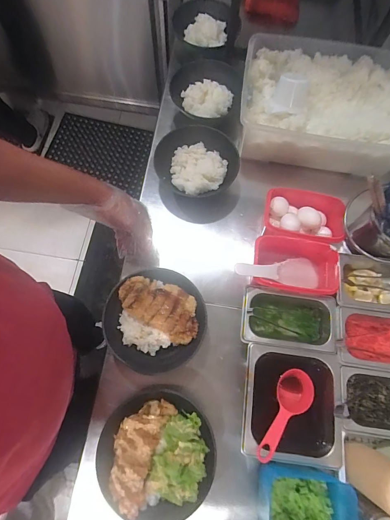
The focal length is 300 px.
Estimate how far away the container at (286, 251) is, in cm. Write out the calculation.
Opposite edges: (253, 261), (338, 270)
Actual span: about 17.0 cm
Span in the image = sqrt((338 - 253)^2 + (270 - 261)^2) = 85 px
Depth = focal length * actual span / span in the image = 300 * 17.0 / 85 = 60.0 cm
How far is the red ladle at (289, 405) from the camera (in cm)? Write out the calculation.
Opposite edges: (297, 368), (266, 463)
Actual span: about 16.8 cm
Span in the image = sqrt((297 - 266)^2 + (463 - 368)^2) = 100 px
Depth = focal length * actual span / span in the image = 300 * 16.8 / 100 = 50.4 cm
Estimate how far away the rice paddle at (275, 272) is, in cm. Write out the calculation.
Opposite edges: (235, 265), (318, 278)
Actual span: about 16.5 cm
Span in the image = sqrt((318 - 235)^2 + (278 - 265)^2) = 84 px
Depth = focal length * actual span / span in the image = 300 * 16.5 / 84 = 58.9 cm
